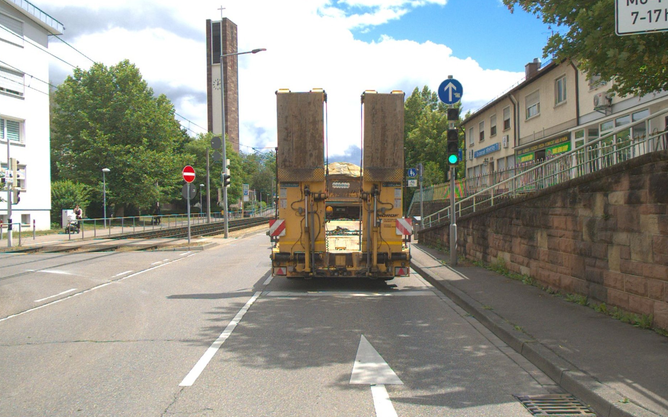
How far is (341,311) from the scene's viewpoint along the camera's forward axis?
852cm

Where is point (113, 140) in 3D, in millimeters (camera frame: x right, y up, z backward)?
(-18268, 5339, -48352)

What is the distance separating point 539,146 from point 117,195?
32413 millimetres

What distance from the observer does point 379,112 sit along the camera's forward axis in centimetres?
1006

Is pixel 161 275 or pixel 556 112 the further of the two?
pixel 556 112

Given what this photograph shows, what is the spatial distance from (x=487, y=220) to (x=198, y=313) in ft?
23.0

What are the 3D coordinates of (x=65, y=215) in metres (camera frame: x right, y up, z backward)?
(-17.09, -0.44, -37.24)

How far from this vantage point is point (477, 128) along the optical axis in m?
44.7

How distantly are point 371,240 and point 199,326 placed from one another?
3726mm

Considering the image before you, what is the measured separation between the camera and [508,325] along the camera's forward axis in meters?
6.92

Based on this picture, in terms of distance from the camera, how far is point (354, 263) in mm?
10489

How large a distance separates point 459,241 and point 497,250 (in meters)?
3.47

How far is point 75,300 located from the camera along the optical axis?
9519 mm

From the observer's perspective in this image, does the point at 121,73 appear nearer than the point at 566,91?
No

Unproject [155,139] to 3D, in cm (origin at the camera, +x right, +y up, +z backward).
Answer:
(-1534, 569, -5003)

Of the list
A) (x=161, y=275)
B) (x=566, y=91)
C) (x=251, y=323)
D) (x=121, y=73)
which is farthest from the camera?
(x=121, y=73)

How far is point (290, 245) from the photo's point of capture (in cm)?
1022

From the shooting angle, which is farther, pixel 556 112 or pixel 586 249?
pixel 556 112

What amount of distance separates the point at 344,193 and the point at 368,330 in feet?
46.8

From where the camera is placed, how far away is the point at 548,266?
367 inches

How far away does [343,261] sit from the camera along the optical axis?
10.4 metres

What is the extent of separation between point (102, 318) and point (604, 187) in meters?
6.81

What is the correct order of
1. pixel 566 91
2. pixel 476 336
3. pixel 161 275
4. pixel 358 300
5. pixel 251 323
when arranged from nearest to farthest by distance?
1. pixel 476 336
2. pixel 251 323
3. pixel 358 300
4. pixel 161 275
5. pixel 566 91
